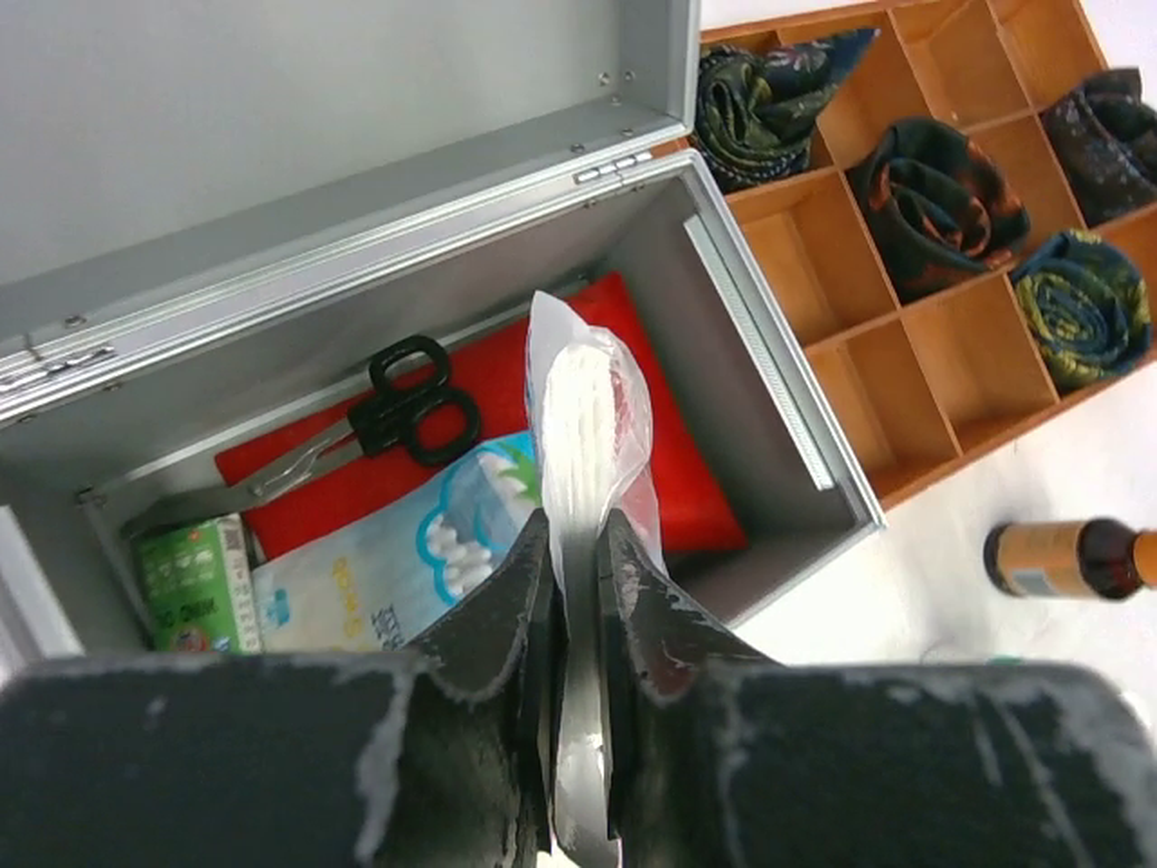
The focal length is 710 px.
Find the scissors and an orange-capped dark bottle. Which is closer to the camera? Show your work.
Scissors: at (384, 420), depth ≈ 28.0 cm
Orange-capped dark bottle: at (1058, 559), depth ≈ 37.6 cm
Comparison: 28.0 < 37.6
Closer to the camera: scissors
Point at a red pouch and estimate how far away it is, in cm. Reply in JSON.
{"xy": [696, 523], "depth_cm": 29.7}
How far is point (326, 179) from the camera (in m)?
0.23
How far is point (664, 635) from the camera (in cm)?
8.3
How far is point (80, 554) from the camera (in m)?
0.23
